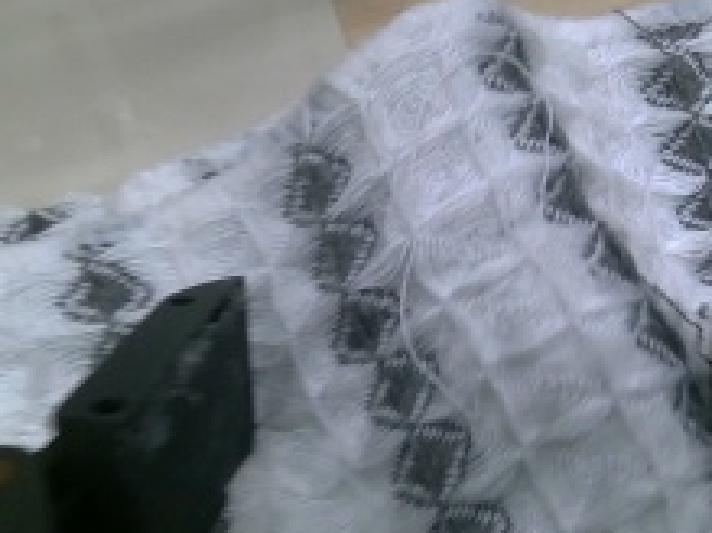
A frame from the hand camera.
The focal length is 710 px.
<question>For this photo, is the point at (x=372, y=479) or the point at (x=183, y=63) closer to the camera?</question>
<answer>the point at (x=372, y=479)</answer>
<question>Distance from the point at (x=281, y=463) to the point at (x=219, y=326)? Roughly is fine.</question>
<answer>23 mm</answer>
<question>What depth would a depth sensor at the camera report for the point at (x=219, y=326)? Roughly is fine.</question>
<answer>82 mm</answer>
<question>For this image, determine the depth of the point at (x=14, y=196). Roughly is fine.</question>
<answer>140 mm</answer>
